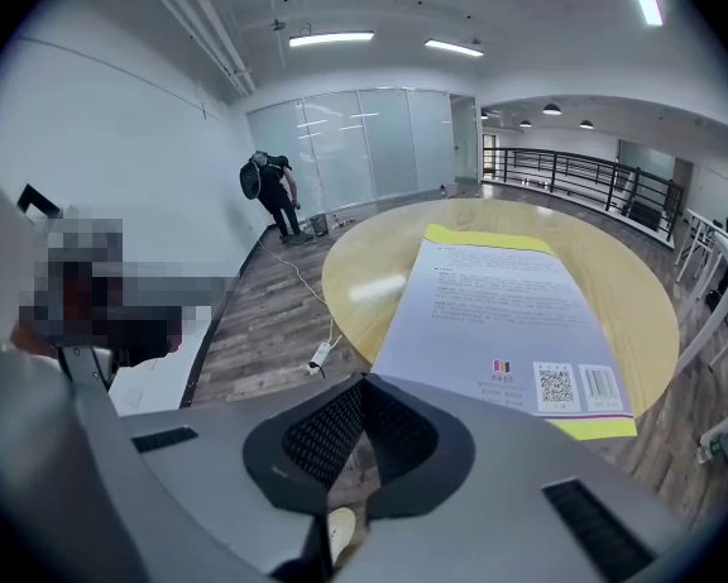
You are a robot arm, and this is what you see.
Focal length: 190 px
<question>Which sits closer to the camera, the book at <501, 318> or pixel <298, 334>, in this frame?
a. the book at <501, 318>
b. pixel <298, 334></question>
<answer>a.</answer>
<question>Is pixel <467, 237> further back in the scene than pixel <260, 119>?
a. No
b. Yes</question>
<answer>a.</answer>
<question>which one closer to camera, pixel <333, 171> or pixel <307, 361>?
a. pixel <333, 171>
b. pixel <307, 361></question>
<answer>b.</answer>
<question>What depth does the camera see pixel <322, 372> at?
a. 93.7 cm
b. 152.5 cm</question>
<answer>a.</answer>
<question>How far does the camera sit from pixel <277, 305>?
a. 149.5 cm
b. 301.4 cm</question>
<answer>a.</answer>
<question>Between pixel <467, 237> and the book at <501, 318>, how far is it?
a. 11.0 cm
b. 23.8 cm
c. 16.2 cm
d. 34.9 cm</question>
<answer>c.</answer>
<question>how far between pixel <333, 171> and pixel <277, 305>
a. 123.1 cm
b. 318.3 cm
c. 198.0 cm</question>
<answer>b.</answer>
